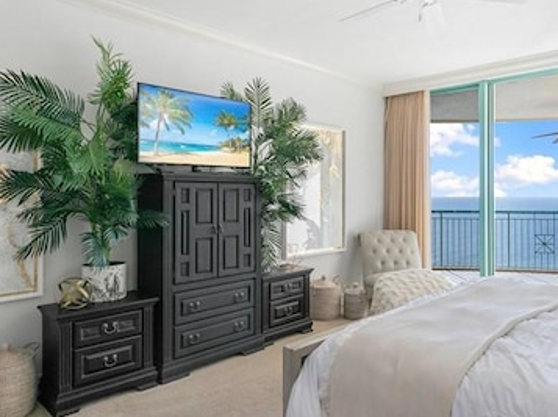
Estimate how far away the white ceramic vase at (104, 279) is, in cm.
305.7
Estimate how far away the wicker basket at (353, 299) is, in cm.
486.7
